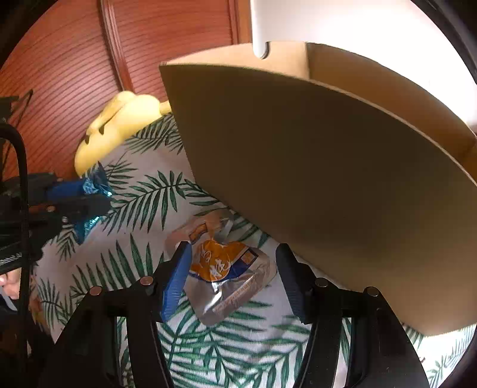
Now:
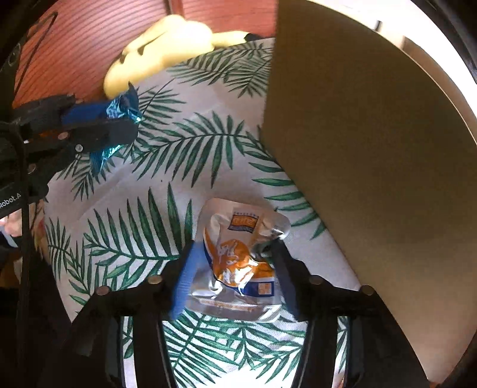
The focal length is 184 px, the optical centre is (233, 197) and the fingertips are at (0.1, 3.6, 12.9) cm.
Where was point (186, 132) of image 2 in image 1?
[139, 191]
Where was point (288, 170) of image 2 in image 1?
[222, 198]
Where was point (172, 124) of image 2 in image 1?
[129, 188]
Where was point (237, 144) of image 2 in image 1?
[179, 191]
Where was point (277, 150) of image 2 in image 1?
[209, 183]
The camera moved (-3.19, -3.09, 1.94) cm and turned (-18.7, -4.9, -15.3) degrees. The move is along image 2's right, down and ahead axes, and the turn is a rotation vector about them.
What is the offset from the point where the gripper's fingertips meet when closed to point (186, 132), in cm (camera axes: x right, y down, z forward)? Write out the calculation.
In image 1: (139, 191)
Lens distortion: small
Corrected for the turn = (139, 191) rotated by (18.7, 4.9, 15.3) degrees = (164, 106)
Shift in y = 106 - 132 = -26 px
Pixels from centre = 106 - 197 = -91 px
Depth = (focal length * move down - pixels from centre * move ahead) / shift = (184 * (-3.09) - (-91) * 1.94) / (-26) = (-568.56 - (-176.54)) / (-26) = -392.02 / (-26) = 15.1 cm
Right of the camera: about -4.1 cm
Down from the camera: about -5.7 cm
From the fingertips = (right, down, depth) - fingertips = (-4.1, -5.7, 15.1) - (0.1, 3.6, 12.9) = (-4.2, -9.3, 2.2) cm
Is that point where the fingertips would close? no
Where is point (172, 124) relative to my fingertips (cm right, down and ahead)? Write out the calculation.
In image 1: (129, 188)
Lens distortion: large, but it has little effect on this depth
Corrected for the turn = (129, 188) rotated by (18.7, 4.9, 15.3) degrees = (154, 99)
Shift in y = 99 - 124 = -25 px
Pixels from centre = 99 - 197 = -98 px
Depth = (focal length * move down - pixels from centre * move ahead) / shift = (184 * (-3.09) - (-98) * 1.94) / (-25) = (-568.56 - (-190.12)) / (-25) = -378.44 / (-25) = 15.1 cm
Right of the camera: about -5.5 cm
Down from the camera: about -6.6 cm
From the fingertips = (right, down, depth) - fingertips = (-5.5, -6.6, 15.1) - (0.1, 3.6, 12.9) = (-5.6, -10.2, 2.2) cm
Is that point where the fingertips would close? no
